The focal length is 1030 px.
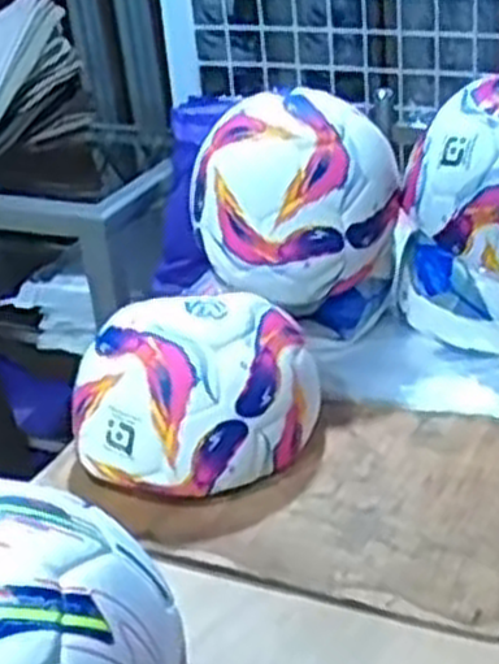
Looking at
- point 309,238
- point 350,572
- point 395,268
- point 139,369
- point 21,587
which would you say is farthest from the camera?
point 395,268

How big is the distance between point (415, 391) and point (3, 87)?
930 mm

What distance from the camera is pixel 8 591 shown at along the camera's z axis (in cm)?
48.6

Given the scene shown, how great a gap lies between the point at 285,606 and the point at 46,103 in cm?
113.6

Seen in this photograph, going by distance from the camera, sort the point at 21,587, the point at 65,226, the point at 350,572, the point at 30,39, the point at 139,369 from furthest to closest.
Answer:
the point at 30,39 > the point at 65,226 > the point at 139,369 > the point at 350,572 > the point at 21,587

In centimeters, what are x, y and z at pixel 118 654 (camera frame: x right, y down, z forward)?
(-6.3, 15.5, 50.0)

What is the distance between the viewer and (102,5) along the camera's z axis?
2760 mm

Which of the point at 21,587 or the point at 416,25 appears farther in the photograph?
the point at 416,25

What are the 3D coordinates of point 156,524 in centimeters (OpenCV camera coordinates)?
(-7.2, 15.0, 80.6)

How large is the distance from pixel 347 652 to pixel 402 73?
0.876m

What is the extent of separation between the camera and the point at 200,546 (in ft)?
2.544

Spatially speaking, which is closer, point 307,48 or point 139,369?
point 139,369

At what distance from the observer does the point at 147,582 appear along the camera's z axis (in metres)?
0.542

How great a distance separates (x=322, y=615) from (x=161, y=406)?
0.203 metres

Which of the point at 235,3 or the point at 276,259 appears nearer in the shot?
the point at 276,259

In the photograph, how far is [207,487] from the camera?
2.651 feet

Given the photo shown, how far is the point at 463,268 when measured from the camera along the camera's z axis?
3.052 ft

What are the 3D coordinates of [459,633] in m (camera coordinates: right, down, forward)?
(0.141, 0.203, 0.677)

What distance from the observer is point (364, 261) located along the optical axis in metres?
0.941

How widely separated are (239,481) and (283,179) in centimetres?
26.8

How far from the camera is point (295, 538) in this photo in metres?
0.780

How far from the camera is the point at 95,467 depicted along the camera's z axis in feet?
2.751

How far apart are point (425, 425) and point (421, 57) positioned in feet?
2.055
